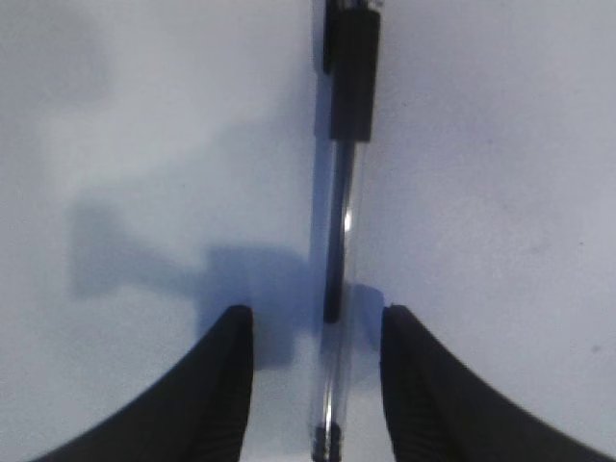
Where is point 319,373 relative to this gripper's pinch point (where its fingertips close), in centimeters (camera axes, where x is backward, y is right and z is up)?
(-0.6, 0.1, -1.1)

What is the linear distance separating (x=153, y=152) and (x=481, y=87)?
0.277 ft

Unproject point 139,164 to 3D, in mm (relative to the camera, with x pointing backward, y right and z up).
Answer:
(-117, -42, 13)

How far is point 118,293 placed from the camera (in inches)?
4.71

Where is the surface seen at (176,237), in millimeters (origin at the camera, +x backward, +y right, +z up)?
(-119, -33, -6)

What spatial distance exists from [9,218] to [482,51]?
124mm

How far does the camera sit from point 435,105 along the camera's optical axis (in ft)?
0.40

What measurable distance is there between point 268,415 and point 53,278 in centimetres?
6.5

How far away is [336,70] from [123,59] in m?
0.05

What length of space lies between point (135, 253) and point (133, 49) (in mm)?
49

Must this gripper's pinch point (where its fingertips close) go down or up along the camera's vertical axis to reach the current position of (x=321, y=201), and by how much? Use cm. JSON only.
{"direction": "up", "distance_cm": 3.5}

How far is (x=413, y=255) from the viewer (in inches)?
4.93

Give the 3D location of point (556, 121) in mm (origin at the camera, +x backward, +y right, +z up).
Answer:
(-125, 65, 24)

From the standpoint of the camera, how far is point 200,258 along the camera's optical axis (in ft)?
0.40

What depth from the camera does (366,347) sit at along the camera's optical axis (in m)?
0.13

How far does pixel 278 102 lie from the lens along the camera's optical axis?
118mm

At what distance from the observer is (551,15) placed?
4.78 inches

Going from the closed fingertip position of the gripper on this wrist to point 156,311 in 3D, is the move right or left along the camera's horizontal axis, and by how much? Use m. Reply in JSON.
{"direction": "left", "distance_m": 0.041}

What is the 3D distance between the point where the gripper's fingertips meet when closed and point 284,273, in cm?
1.9

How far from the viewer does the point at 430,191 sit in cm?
12.4

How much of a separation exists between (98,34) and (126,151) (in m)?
0.03

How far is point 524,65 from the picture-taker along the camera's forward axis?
4.81 inches
